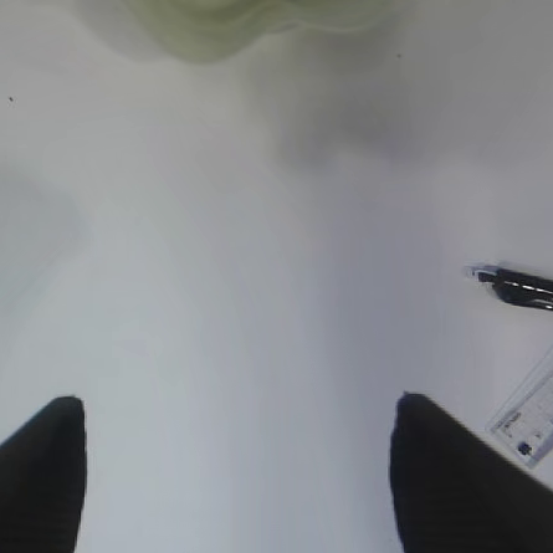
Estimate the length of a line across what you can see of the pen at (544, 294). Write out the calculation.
True span ~ 1.5 cm
Edges: (541, 309), (548, 279)
Span in pixels = sqrt((548 - 541)**2 + (309 - 279)**2) = 31 px
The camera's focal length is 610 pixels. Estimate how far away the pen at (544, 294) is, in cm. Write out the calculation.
Distance from the camera = focal length * true span / span in pixels = 610 * 1.5 / 31 = 29.5 cm
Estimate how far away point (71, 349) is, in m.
0.31
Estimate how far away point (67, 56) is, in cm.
30.5
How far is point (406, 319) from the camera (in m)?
0.31
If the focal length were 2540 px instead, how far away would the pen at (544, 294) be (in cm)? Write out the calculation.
Distance from the camera = focal length * true span / span in pixels = 2540 * 1.5 / 31 = 122.9 cm
